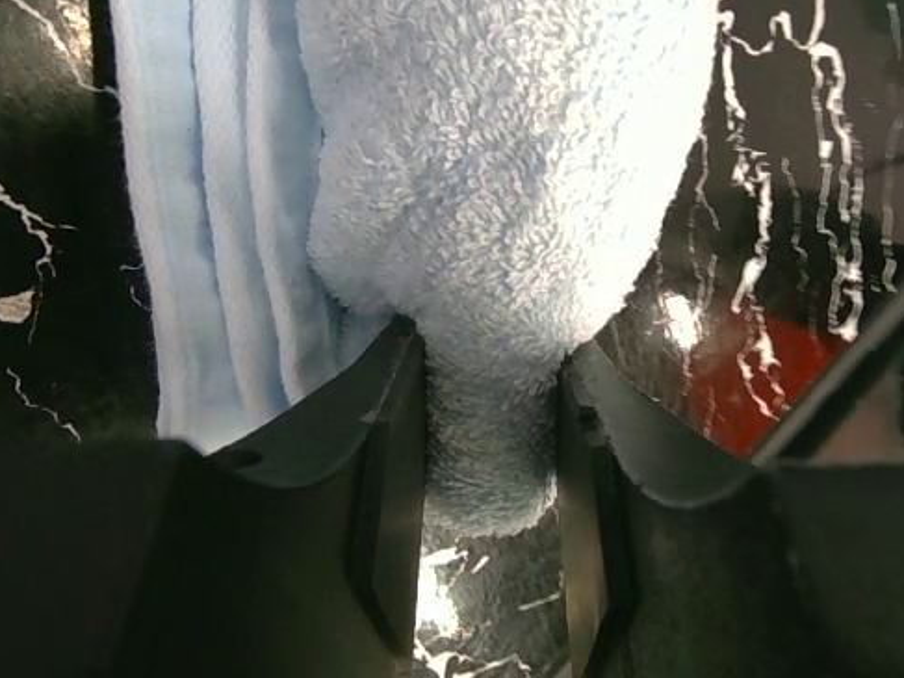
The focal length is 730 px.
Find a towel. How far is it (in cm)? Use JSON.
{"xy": [414, 10], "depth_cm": 9.9}
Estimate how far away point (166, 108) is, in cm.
12.3
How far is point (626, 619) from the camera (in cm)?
6.4
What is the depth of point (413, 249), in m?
0.111
